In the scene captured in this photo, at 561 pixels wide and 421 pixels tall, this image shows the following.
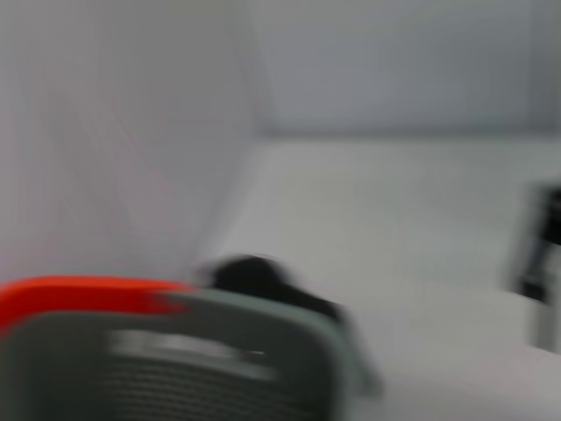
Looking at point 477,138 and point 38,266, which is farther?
point 477,138

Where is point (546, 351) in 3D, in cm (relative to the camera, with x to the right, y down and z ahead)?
(24.1, 12.2, 47.7)

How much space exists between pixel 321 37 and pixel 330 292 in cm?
36.6

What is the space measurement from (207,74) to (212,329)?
35.3 centimetres

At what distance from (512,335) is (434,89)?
371mm

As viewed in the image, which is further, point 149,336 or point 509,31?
point 509,31

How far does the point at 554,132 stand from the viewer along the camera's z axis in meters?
0.72

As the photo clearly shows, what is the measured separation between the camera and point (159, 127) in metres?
0.52

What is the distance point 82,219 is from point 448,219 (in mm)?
417

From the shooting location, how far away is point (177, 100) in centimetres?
55.1

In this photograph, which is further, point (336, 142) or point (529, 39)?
point (336, 142)

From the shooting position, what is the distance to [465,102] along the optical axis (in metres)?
0.73

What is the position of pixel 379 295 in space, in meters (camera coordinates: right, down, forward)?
(0.110, 0.085, 0.562)

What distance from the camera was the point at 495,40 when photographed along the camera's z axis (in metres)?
0.68

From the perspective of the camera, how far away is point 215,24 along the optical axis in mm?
617

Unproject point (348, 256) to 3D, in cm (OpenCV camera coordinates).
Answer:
(8.5, 4.9, 61.7)

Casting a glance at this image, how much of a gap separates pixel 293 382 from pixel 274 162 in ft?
1.66

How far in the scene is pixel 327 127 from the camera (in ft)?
2.69

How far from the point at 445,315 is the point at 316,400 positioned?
0.790 ft

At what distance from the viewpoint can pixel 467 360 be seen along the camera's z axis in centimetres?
48.2

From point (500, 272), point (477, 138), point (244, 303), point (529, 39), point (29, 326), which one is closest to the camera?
point (244, 303)

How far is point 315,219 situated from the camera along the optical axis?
26.93 inches

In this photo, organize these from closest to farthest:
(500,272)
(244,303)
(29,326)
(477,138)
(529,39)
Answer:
(244,303) → (29,326) → (500,272) → (529,39) → (477,138)
